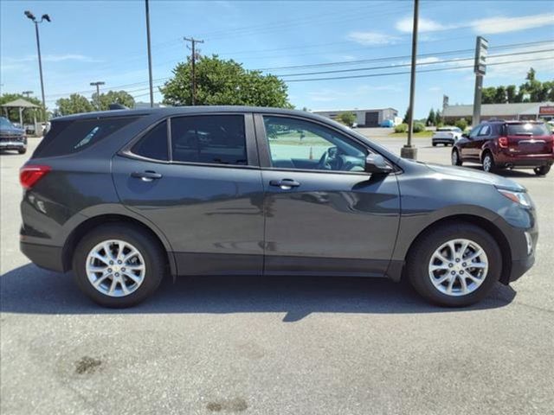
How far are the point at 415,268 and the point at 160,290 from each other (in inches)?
93.8

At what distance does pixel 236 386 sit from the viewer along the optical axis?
8.51 feet

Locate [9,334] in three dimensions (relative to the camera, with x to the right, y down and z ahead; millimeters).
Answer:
(-2054, 976, 3273)

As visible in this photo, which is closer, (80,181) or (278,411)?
(278,411)

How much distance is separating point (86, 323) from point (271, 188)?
6.10 ft

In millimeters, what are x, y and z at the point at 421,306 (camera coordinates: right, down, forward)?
(1262, 868, 3727)

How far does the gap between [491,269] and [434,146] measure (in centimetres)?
3509

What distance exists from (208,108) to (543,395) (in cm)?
322

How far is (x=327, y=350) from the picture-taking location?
300 cm

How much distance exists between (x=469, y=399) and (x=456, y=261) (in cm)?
139

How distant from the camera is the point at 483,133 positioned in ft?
44.8

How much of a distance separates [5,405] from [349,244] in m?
2.59

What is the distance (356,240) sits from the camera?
3.58 meters

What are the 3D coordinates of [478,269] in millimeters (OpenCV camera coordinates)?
(1725, 530, 3646)

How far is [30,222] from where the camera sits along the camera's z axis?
3.70m

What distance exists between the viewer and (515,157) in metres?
12.2

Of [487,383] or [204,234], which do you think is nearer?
[487,383]

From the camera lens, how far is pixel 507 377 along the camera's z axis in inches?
105

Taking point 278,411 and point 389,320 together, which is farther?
point 389,320

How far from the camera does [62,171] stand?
3.63 m

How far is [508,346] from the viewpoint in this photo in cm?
306
